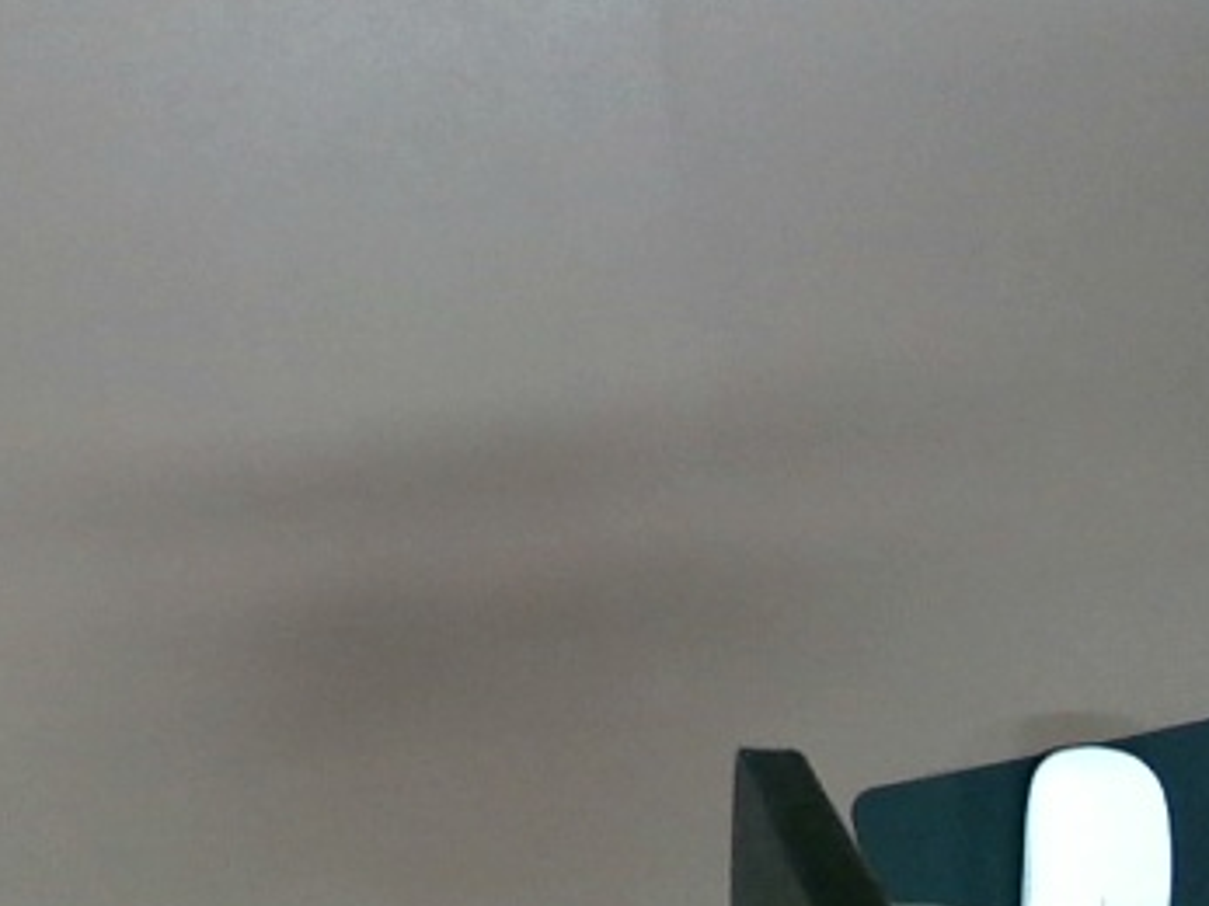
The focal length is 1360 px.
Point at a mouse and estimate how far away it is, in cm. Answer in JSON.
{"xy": [1099, 869], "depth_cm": 54.9}
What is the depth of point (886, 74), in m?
0.544
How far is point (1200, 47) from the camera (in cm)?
53.7
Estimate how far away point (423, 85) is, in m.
0.554
